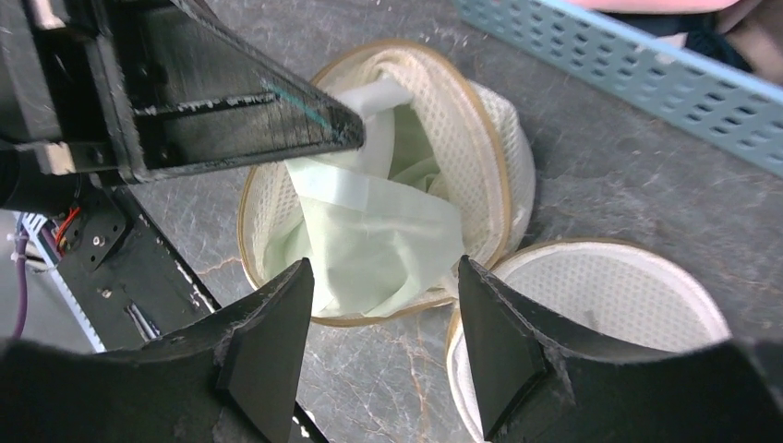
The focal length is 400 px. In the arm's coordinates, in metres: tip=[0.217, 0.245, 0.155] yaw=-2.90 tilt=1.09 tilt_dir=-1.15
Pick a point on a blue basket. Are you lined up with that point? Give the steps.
Blue basket: pixel (713, 101)
Where the gripper would land, going straight down: (426, 274)
Offset right in the image ≈ 0.145 m
Offset up in the image ≈ 0.087 m
Image right, in the arm's axes = (cos(yaw), sin(yaw)) = (cos(-2.90), sin(-2.90)) = (-0.971, -0.239)
Image up, in the arm's axes = (-sin(yaw), cos(yaw)) = (0.239, -0.971)
Move = offset right × image right + offset up × image up = 0.145 × (-0.971, -0.239) + 0.087 × (0.239, -0.971) = (-0.120, -0.119) m
New position = tip + move = (0.217, 0.245) + (-0.120, -0.119) = (0.097, 0.126) m
Length of the move = √((-0.120)² + (-0.119)²) = 0.169 m
Lined up (within 0.02 m)? 0.169 ≥ 0.02, so no
